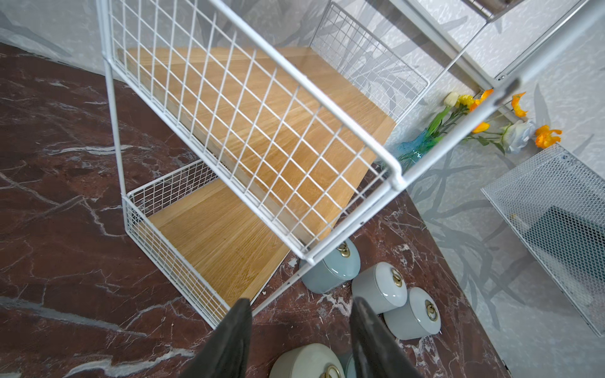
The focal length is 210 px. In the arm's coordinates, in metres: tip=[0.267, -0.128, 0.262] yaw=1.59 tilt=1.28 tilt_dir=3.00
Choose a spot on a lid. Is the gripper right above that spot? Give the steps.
Lid: pixel (425, 310)
Spot straight below the gripper: (200, 370)
Offset right in the image ≈ 0.346 m
Offset up in the image ≈ 0.087 m
Image right, in the arm's axes = (cos(yaw), sin(yaw)) = (cos(1.59), sin(1.59)) = (-0.019, 1.000)
Image up, in the arm's axes = (-sin(yaw), cos(yaw)) = (-1.000, -0.019)
Move = offset right × image right + offset up × image up = 0.346 × (-0.019, 1.000) + 0.087 × (-1.000, -0.019) = (-0.094, 0.344) m
Goal = tip + move = (0.267, -0.128) + (-0.094, 0.344) = (0.173, 0.216) m
Length of the move = √((-0.094)² + 0.344²) = 0.357 m
Lined up (within 0.02 m)? 0.357 ≥ 0.02, so no
